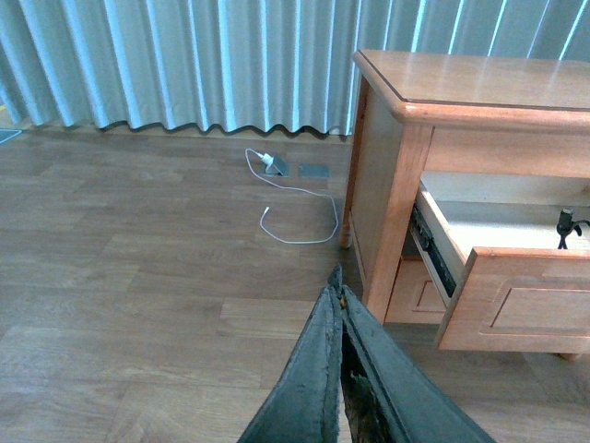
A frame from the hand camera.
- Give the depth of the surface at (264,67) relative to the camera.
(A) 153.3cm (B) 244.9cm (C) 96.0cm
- A
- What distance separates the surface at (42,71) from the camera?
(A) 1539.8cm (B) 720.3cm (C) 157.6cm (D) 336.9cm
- C
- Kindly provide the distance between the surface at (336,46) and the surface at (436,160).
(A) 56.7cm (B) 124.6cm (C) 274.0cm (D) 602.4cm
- B
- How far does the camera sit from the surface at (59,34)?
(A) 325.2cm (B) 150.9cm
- B
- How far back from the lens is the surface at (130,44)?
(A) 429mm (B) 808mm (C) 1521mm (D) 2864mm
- C
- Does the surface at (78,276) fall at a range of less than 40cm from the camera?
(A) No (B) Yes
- A
